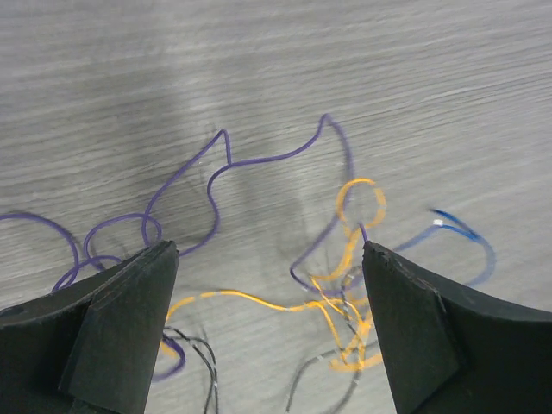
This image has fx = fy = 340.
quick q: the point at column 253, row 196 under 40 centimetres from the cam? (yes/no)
Yes.
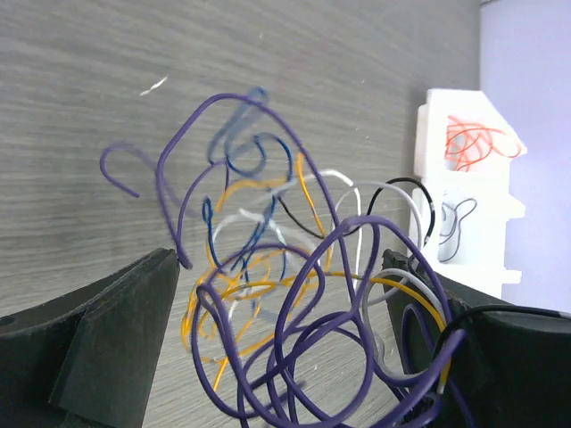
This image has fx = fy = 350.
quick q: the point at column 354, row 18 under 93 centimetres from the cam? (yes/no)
Yes.
